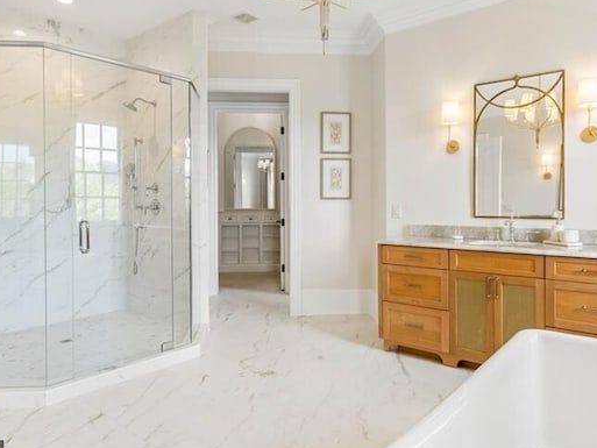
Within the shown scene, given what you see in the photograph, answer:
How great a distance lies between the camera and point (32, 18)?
3.64 meters

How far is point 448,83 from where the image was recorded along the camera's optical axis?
10.8 ft

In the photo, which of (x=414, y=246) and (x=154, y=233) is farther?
(x=154, y=233)

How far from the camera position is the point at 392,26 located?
3.51 m

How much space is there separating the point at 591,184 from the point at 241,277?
4762 mm

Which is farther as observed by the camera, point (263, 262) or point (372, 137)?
point (263, 262)

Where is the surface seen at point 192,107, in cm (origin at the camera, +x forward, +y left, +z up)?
(346, 92, 102)

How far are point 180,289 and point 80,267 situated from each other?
1050mm

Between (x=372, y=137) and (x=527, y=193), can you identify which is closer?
(x=527, y=193)

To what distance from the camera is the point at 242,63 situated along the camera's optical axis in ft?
13.3

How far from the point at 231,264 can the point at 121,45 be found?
3.73m

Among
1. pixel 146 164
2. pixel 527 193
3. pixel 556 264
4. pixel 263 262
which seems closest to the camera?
pixel 556 264

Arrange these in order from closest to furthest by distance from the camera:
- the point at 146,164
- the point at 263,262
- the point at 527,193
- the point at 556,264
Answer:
1. the point at 556,264
2. the point at 527,193
3. the point at 146,164
4. the point at 263,262

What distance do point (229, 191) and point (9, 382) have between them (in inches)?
180

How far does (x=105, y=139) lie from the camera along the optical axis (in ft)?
12.3

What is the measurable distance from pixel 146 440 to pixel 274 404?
70 cm

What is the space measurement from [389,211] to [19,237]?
324 centimetres

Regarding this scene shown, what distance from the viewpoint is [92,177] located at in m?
3.63

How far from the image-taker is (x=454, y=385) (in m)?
2.56

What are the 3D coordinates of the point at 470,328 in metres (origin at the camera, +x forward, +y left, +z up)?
(2.74, -1.19, -0.72)

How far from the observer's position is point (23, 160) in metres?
3.36

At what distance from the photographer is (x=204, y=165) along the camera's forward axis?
359cm

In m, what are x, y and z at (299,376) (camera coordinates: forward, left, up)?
(2.71, -0.01, -1.03)
